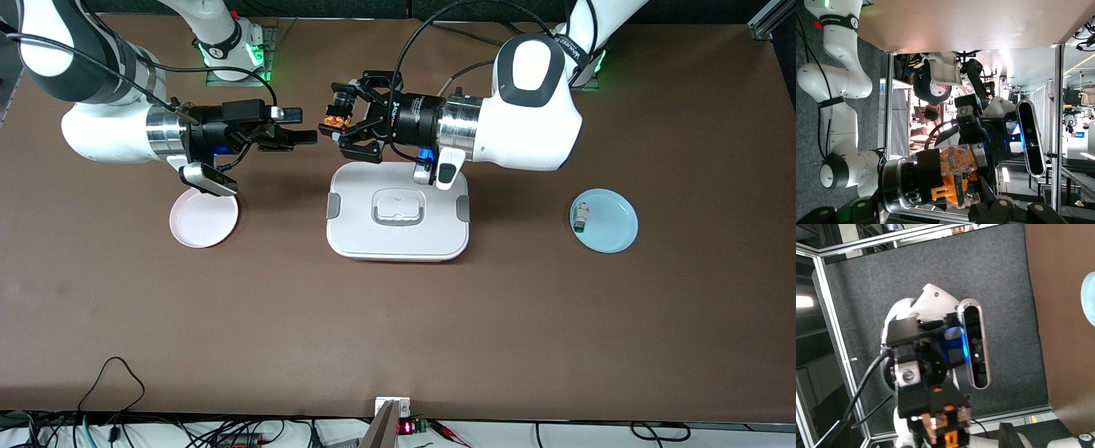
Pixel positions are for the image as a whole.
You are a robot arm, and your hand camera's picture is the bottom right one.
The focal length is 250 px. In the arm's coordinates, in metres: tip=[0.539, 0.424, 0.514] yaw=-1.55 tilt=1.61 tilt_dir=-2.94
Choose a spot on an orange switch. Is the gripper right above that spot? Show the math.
Orange switch: at (951, 440)
Where the gripper would land: (934, 426)
Gap right in the image: about 0.021 m
Gap up in the image: about -0.009 m
Image right, in the arm's axes = (cos(yaw), sin(yaw)) = (cos(-1.55), sin(-1.55)) = (0.021, -1.000)
Image up, in the arm's axes = (-sin(yaw), cos(yaw)) = (1.000, 0.021)
Move = gap right * image right + gap up * image up = 0.021 * (0.021, -1.000) + (-0.009) * (1.000, 0.021) = (-0.009, -0.021) m
Goal = tip + move = (0.539, 0.424) + (-0.009, -0.021) = (0.530, 0.403) m
Length of the move = sqrt((-0.009)^2 + (-0.021)^2) = 0.023 m
Lined up (within 0.02 m)? 0.023 >= 0.02, so no
